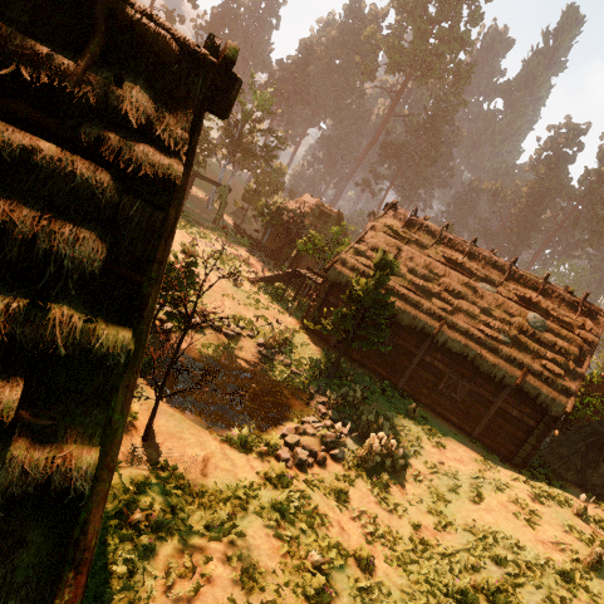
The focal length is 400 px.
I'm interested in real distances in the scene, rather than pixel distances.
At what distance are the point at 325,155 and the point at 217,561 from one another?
264 ft

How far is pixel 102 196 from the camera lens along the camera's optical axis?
4089 millimetres

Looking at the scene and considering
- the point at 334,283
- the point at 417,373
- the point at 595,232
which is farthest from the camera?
the point at 595,232

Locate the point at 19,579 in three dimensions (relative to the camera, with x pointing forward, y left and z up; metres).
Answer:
(2.82, 2.02, -1.99)

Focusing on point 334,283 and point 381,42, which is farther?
point 381,42

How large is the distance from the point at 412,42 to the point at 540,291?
57650 millimetres

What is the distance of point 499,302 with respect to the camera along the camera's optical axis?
749 inches

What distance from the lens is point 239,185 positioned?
2650 inches

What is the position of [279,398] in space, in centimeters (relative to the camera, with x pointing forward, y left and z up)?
(1601, 88, -395)

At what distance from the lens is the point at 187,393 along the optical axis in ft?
44.5

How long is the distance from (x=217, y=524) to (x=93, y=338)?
6.05 m

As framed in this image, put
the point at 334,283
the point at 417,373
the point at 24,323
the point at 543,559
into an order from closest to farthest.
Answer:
the point at 24,323 < the point at 543,559 < the point at 417,373 < the point at 334,283

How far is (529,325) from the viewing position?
18.1m

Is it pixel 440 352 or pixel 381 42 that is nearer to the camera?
pixel 440 352

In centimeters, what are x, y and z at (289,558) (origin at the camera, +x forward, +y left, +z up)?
(806, 26, -540)

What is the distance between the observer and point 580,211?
218ft

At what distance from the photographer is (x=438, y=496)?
12.6 metres

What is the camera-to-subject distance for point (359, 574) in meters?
8.61

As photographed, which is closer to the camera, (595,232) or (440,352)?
(440,352)

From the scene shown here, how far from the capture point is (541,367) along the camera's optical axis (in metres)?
16.9

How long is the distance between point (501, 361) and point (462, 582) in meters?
10.7

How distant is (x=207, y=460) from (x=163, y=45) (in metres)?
8.82

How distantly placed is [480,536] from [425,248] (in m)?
14.4
